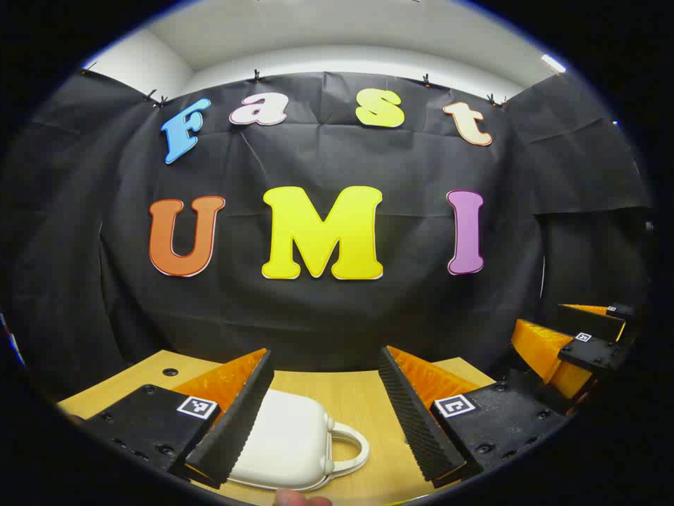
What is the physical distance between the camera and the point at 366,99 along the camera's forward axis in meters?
0.689

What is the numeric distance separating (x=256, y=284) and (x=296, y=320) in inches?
6.55

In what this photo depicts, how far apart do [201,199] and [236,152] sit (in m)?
0.218

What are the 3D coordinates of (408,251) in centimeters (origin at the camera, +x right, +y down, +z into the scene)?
(21.9, -0.7, 66.6)

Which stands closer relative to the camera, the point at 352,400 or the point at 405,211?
the point at 352,400

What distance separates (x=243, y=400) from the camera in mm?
72

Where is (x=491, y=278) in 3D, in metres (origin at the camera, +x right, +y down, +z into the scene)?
(0.573, 0.104, 0.685)

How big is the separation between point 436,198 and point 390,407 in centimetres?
71.6

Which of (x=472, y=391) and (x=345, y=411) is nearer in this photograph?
(x=472, y=391)

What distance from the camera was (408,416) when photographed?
69 mm

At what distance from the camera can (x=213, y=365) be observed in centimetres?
54.8

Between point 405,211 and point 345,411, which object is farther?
point 405,211

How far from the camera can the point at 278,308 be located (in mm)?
624

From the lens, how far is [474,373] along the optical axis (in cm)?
48.9

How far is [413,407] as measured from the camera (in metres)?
0.067

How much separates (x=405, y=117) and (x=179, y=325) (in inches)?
47.23

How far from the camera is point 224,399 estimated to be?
6.8 cm
